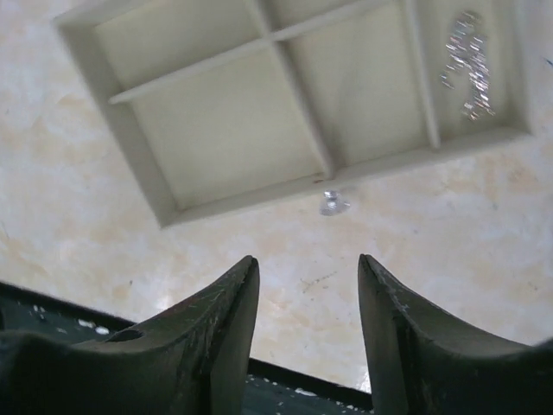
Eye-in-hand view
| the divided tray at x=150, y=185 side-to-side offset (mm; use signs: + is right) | -114 |
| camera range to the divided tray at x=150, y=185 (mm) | 263 |
